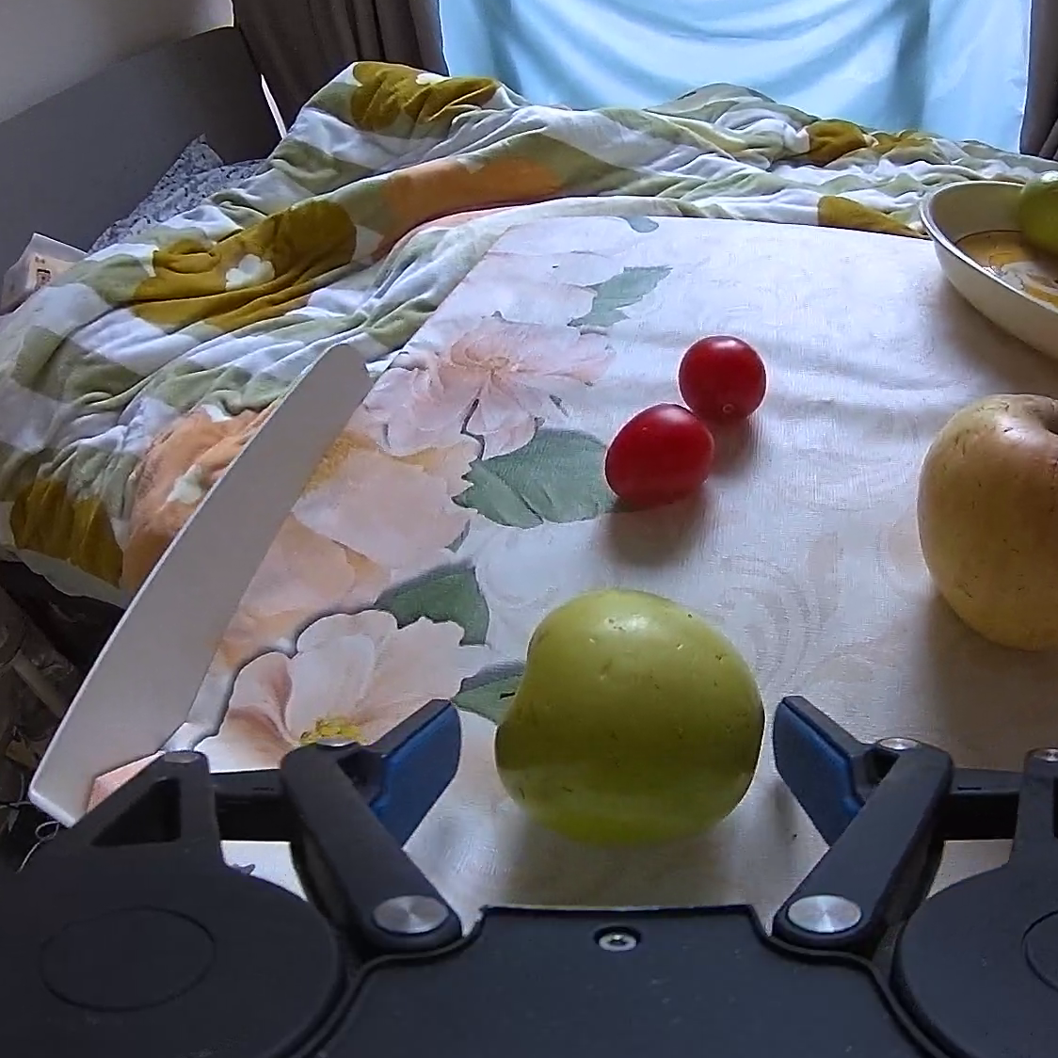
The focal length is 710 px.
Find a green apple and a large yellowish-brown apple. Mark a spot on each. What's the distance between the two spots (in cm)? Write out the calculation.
Green apple: at (630, 734), depth ≈ 11.5 cm
Large yellowish-brown apple: at (1043, 513), depth ≈ 13.2 cm
Offset across the image ≈ 9.8 cm
Depth offset = 13.2 − 11.5 = 1.7 cm
Total distance = √(offset across the image² + depth offset²) = √(9.8² + 1.7²) = 9.9 cm
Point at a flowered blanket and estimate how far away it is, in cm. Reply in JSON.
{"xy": [191, 322], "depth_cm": 70.0}
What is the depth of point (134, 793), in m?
0.077
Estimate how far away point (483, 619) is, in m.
0.191
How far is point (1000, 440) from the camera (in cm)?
14.3
